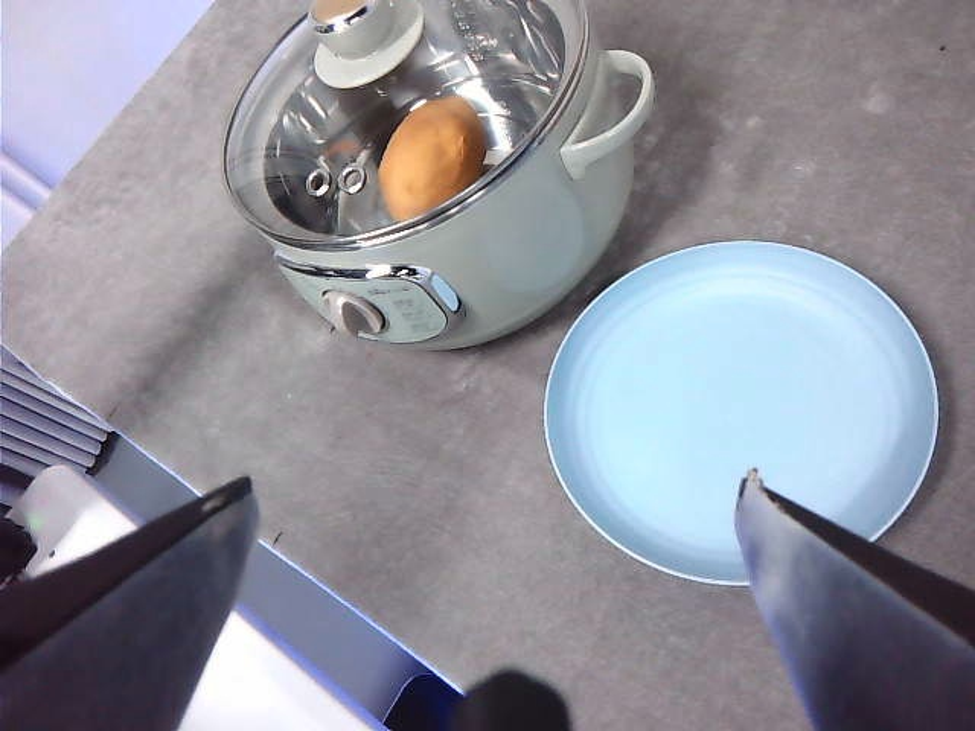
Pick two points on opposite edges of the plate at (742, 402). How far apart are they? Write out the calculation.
True span ≈ 20.2 cm
Edge pixels: (554, 472), (923, 344)
Span in the image = √((923 - 554)² + (472 - 344)²) = 391 px
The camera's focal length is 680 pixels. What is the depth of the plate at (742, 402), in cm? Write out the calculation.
Depth = focal length · true span / span in the image = 680 · 20.2 / 391 = 35.1 cm
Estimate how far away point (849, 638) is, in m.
0.099
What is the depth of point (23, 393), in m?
1.428
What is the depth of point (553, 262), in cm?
40.9
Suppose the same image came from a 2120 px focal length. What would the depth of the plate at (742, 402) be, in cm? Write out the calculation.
Depth = focal length · true span / span in the image = 2120 · 20.2 / 391 = 109.5 cm
